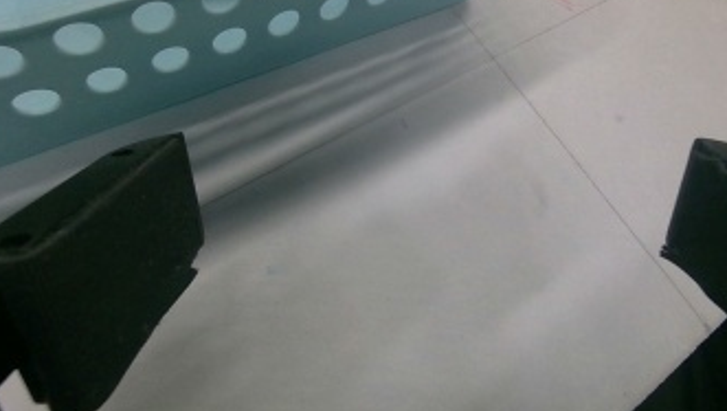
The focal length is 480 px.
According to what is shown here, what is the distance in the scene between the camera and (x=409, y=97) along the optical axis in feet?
0.491

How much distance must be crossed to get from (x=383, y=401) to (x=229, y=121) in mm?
87

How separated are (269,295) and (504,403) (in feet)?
0.218

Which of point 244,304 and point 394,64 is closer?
point 244,304

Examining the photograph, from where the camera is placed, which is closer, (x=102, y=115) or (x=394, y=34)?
(x=102, y=115)

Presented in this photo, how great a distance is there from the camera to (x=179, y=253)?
0.082 metres

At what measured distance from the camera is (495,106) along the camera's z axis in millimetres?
152

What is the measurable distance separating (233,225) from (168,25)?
0.051 meters

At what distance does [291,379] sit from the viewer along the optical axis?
0.119 meters

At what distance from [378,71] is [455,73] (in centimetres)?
2.6

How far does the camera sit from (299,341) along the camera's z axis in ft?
0.399

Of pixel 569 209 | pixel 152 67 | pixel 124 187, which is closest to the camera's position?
pixel 124 187

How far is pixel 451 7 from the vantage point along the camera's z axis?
16.4 centimetres

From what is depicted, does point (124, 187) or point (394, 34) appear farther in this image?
point (394, 34)

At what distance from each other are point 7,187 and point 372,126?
96 mm

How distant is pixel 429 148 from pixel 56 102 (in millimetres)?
96

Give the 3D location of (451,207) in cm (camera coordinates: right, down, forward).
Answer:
(2.6, 0.1, 13.8)

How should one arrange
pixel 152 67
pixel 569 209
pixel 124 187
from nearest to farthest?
pixel 124 187, pixel 152 67, pixel 569 209

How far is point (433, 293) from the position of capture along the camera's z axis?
0.129 meters

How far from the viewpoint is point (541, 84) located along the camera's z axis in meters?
0.157

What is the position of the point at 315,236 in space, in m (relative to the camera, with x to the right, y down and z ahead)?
(-0.013, 0.008, 0.132)

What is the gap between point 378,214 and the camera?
13.6cm

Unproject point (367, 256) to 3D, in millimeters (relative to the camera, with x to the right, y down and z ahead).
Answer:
(2, 14, 131)
